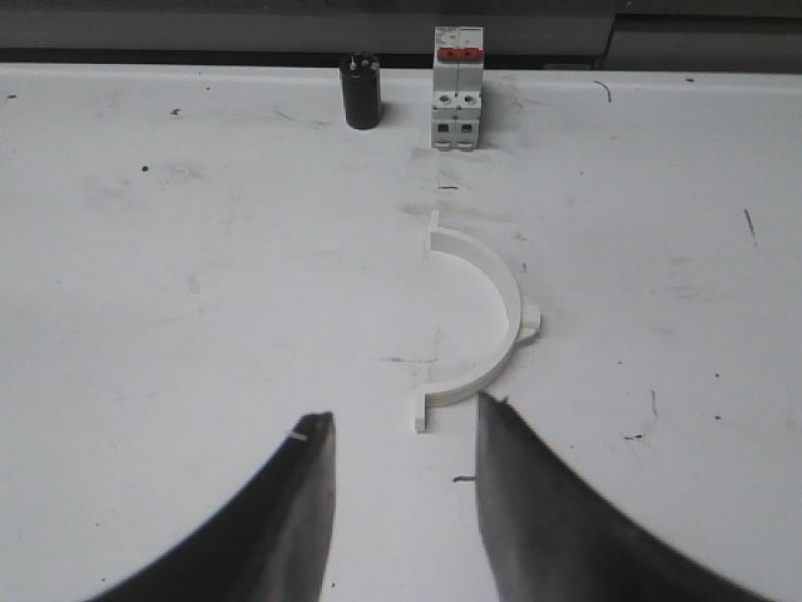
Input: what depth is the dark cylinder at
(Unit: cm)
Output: I'd estimate 45.6 centimeters.
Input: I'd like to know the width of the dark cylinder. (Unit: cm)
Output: It measures about 2.7 centimeters.
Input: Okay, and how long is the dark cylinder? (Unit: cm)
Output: It's 5.6 centimeters long.
